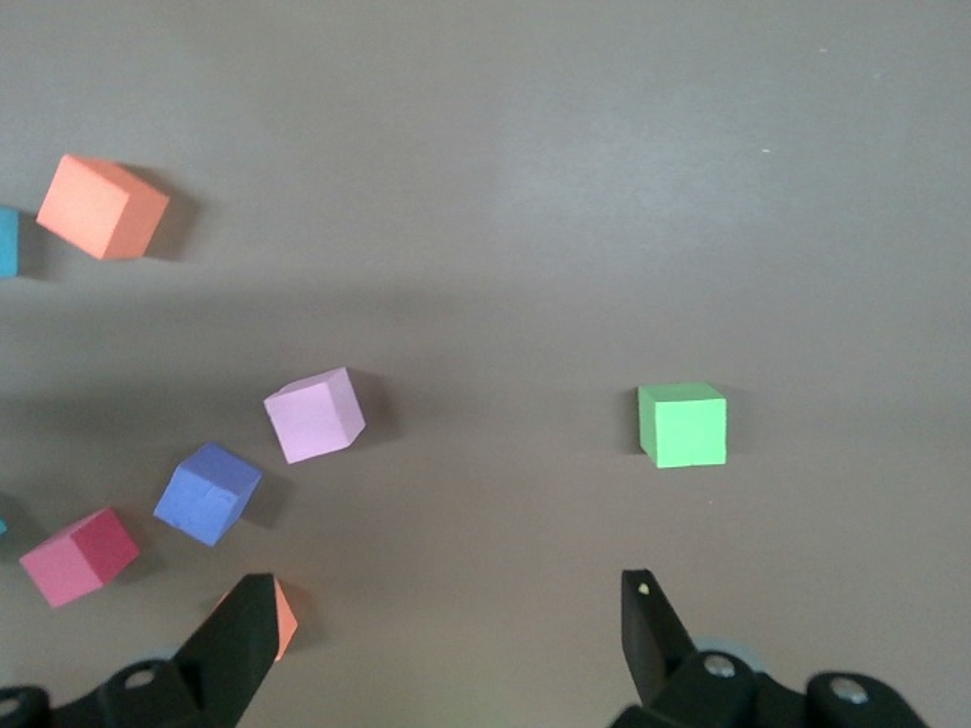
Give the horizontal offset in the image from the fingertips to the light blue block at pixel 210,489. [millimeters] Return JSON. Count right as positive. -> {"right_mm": -238}
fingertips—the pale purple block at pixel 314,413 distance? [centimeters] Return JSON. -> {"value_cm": 37.0}
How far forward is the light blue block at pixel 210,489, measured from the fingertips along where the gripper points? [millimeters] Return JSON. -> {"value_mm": 358}
